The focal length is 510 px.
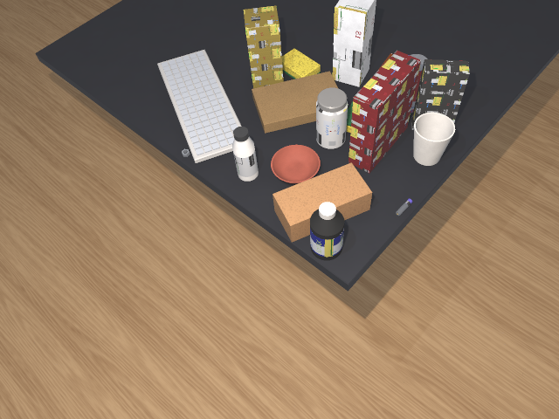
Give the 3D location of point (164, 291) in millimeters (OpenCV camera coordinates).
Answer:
(-398, 283, 1771)

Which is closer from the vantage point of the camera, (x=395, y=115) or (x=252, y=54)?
(x=395, y=115)

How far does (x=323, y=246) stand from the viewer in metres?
0.949

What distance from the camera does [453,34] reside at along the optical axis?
134.4 cm

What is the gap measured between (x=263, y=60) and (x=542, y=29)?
75.0cm

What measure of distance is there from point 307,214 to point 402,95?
0.308 meters

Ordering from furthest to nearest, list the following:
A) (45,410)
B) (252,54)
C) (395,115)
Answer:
(45,410) > (252,54) > (395,115)

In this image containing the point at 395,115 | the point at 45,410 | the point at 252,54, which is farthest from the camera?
the point at 45,410

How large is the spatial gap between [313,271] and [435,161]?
0.787 m

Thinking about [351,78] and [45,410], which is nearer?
[351,78]

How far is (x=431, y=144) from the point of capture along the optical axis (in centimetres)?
103.4

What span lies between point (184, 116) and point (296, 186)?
366mm

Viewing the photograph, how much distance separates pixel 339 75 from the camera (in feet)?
4.115

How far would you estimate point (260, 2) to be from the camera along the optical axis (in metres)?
1.477

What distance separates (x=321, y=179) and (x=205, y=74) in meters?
0.475

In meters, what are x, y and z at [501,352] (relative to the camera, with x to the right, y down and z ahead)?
(0.687, 0.442, 1.581)

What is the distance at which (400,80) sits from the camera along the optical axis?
0.980 meters

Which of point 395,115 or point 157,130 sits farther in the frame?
point 157,130

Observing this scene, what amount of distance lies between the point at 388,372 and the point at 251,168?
859 millimetres

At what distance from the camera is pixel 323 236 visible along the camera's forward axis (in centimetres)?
91.8

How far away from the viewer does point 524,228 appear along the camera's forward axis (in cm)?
182.2

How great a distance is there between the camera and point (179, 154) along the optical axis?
1.168m

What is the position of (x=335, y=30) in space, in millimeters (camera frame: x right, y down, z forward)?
(127, -404, 1153)
